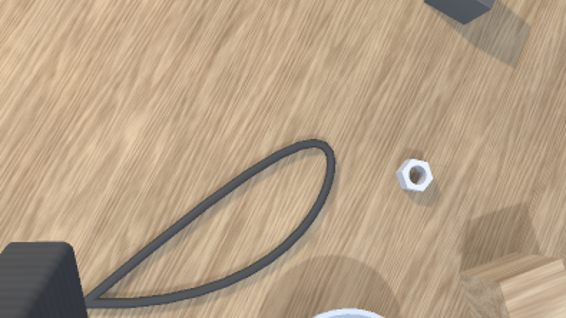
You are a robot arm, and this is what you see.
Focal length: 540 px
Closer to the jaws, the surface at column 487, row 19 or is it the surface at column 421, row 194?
the surface at column 421, row 194
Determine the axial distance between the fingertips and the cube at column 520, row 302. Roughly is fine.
0.18 m
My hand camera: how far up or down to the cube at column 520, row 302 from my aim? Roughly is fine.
down: 0.16 m
